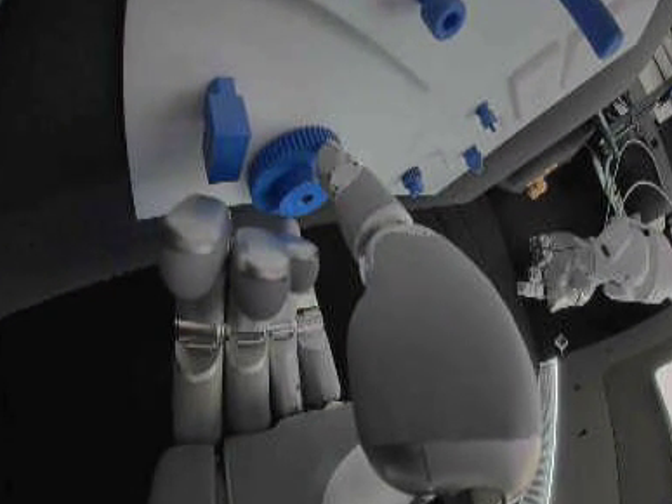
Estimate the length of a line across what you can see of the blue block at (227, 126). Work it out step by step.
True size ≈ 3.2 cm
Endpoints: (227, 77), (227, 181)
Apparent size = 181 − 77 = 104 px
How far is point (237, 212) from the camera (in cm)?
16.8
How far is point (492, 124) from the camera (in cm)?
15.8
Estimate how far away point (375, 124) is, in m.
0.136
